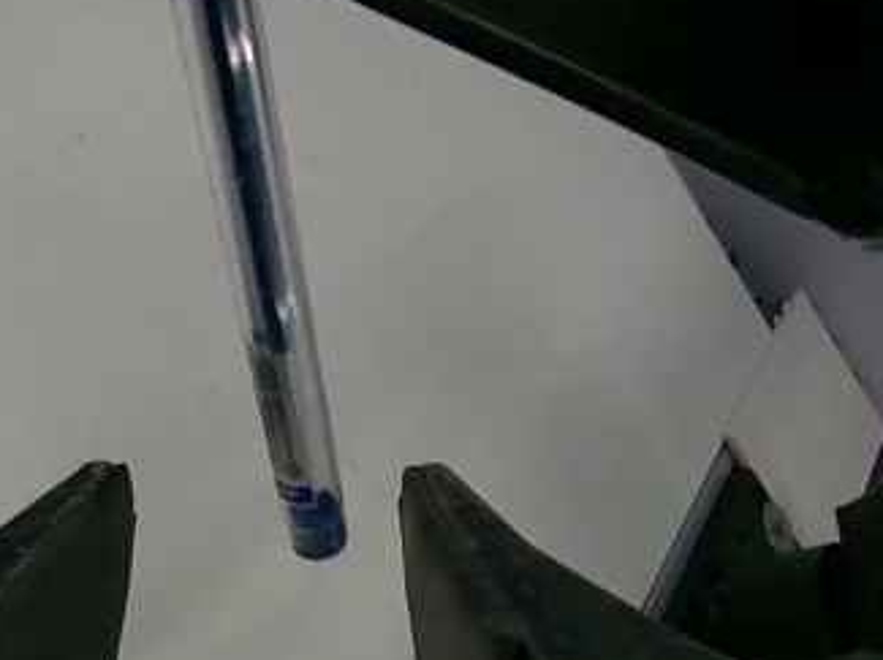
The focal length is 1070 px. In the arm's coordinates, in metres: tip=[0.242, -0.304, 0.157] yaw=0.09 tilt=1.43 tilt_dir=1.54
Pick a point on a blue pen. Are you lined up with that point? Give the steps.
Blue pen: at (300, 438)
Spot straight below the gripper: (262, 481)
Offset right in the image ≈ -0.002 m
Offset up in the image ≈ 0.002 m
Image right, in the arm's axes = (cos(yaw), sin(yaw)) = (cos(0.09), sin(0.09)) = (0.996, 0.090)
Image up, in the arm's axes = (-sin(yaw), cos(yaw)) = (-0.090, 0.996)
Move = offset right × image right + offset up × image up = -0.002 × (0.996, 0.090) + 0.002 × (-0.090, 0.996) = (-0.002, 0.002) m
Goal = tip + move = (0.242, -0.304) + (-0.002, 0.002) = (0.240, -0.302) m
Length of the move = √((-0.002)² + 0.002²) = 0.003 m
Lined up (within 0.02 m)? 0.003 < 0.02, so yes
